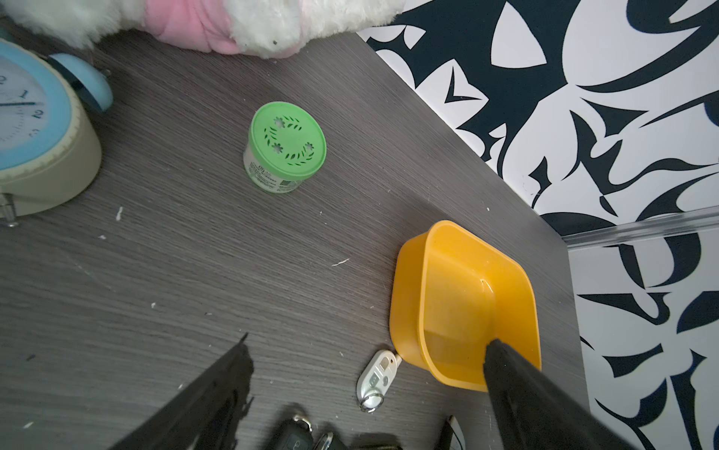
the box at (405,297) left/right of gripper - right
forward gap from the fingertips along the approach axis to the box at (405,297) - 0.15 m
